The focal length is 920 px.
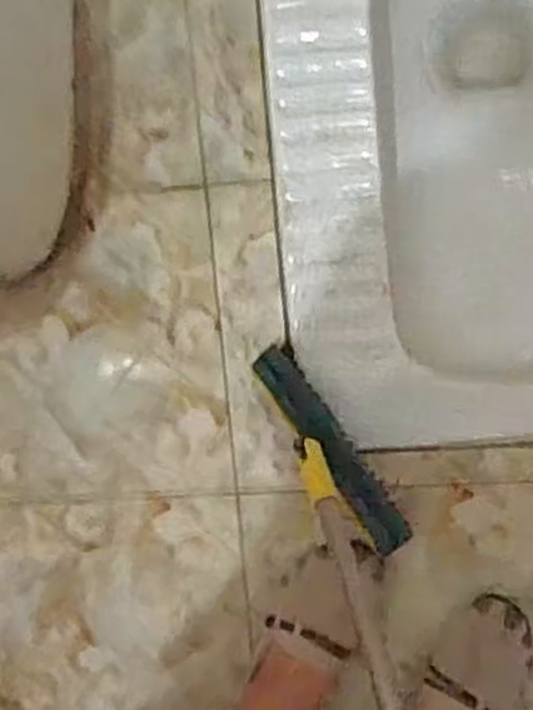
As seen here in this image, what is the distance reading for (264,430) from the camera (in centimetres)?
89.2

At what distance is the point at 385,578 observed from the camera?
873 mm

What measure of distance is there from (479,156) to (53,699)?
0.69 m

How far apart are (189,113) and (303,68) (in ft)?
0.37

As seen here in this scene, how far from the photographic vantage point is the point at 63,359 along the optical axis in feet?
3.04

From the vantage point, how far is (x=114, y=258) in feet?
2.97

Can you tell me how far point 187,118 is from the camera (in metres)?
0.87

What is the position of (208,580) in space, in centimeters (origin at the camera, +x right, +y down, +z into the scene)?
(-5.4, 22.3, 92.2)

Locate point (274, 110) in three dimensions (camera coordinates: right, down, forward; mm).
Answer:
(10, -227, 857)

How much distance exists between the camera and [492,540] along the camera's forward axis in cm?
85.0

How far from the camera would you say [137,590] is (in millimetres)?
943

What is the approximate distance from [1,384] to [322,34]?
1.518 feet

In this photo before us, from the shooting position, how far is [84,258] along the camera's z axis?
916 mm

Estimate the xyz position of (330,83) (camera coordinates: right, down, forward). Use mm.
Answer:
(61, -251, 847)

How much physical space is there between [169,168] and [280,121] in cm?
11.4

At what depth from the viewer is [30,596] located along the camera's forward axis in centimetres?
97.2
